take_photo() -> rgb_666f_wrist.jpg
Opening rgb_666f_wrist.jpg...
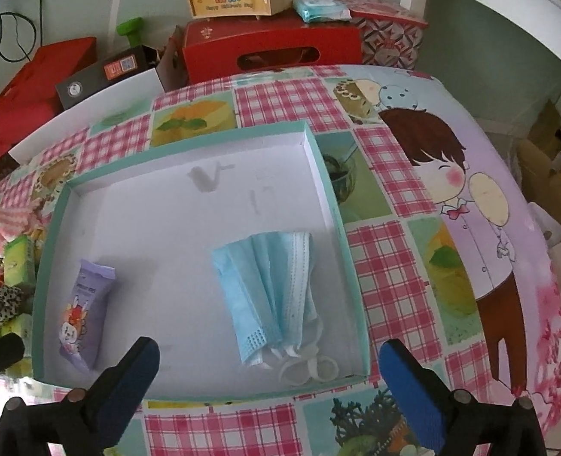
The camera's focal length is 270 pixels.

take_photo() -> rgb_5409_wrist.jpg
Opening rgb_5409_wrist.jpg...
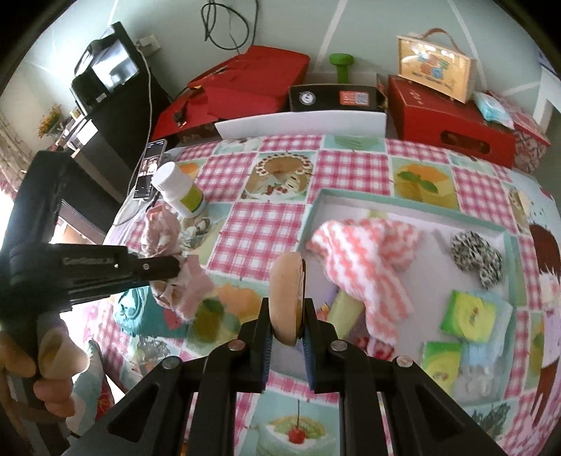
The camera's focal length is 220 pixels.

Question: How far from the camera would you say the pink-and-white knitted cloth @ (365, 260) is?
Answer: 165 millimeters

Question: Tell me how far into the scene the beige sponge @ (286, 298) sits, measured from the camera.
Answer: 87 millimeters

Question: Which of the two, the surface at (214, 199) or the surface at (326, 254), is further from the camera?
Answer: the surface at (214, 199)

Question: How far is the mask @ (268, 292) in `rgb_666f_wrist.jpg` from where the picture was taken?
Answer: 169 millimeters

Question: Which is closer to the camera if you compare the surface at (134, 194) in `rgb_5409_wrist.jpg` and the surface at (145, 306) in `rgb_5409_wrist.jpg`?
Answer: the surface at (145, 306) in `rgb_5409_wrist.jpg`

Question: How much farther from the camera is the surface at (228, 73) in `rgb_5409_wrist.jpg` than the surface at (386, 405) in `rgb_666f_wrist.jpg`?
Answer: 250 millimeters

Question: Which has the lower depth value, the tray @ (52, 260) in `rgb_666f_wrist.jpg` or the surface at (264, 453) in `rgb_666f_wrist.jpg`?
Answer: the surface at (264, 453) in `rgb_666f_wrist.jpg`

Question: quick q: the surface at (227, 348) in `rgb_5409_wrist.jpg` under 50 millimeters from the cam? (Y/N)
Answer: N

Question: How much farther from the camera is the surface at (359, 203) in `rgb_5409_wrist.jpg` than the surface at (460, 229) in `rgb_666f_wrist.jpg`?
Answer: 64 millimeters

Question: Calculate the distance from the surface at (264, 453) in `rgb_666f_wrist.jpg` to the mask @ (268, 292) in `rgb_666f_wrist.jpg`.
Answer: 120 millimeters

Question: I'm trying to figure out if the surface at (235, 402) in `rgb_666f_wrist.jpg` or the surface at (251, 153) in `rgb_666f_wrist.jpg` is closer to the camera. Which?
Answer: the surface at (235, 402) in `rgb_666f_wrist.jpg`

